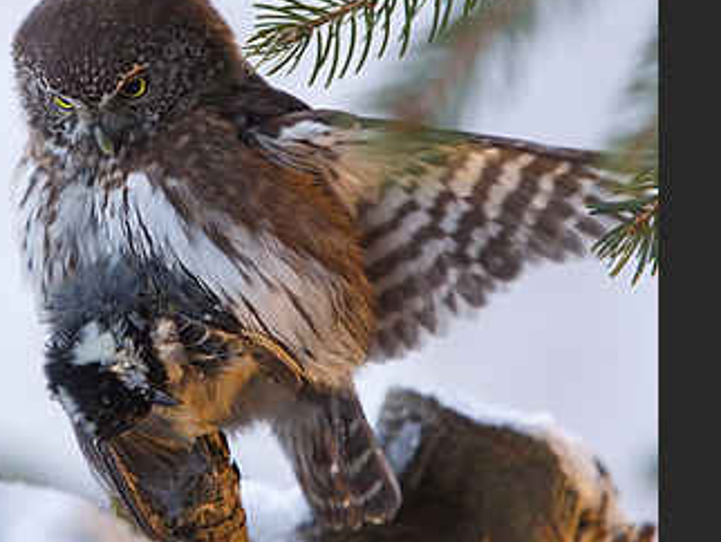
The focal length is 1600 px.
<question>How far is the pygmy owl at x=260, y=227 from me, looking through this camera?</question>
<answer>Roughly 470 mm.</answer>
